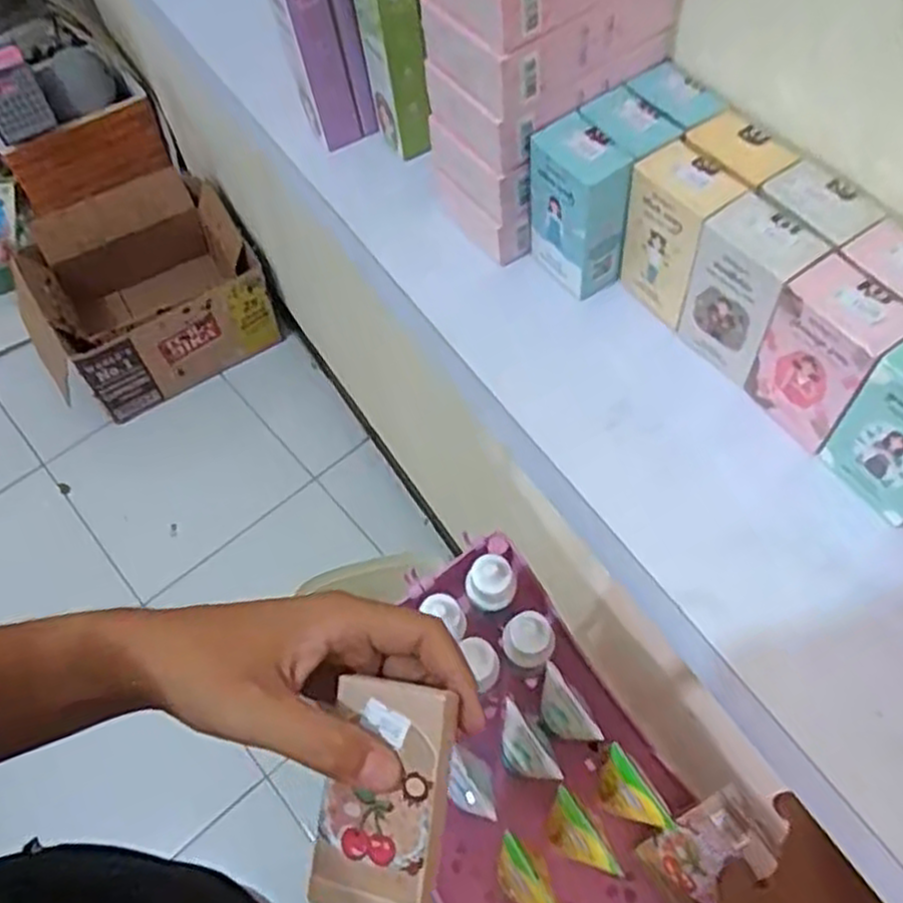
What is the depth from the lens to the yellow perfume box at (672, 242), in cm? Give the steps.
Opposite edges: (704, 155), (632, 295)
True span across the line of sight ≈ 8.0 cm
Apparent span = √((704 − 632)² + (295 − 155)²) = 157 px
Focal length ≈ 760 px
Distance from the camera = focal length × true span / apparent span = 760 × 8.0 / 157 = 38.7 cm
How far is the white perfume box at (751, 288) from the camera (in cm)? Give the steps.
Opposite edges: (782, 211), (694, 351)
True span across the line of sight ≈ 7.8 cm
Apparent span = √((782 − 694)² + (351 − 211)²) = 165 px
Distance from the camera = focal length × true span / apparent span = 760 × 7.8 / 165 = 35.9 cm
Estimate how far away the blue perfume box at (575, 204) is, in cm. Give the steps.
Opposite edges: (576, 111), (576, 298)
True span across the line of sight ≈ 9.9 cm
Apparent span = 298 − 111 = 187 px
Distance from the camera = focal length × true span / apparent span = 760 × 9.9 / 187 = 40.2 cm
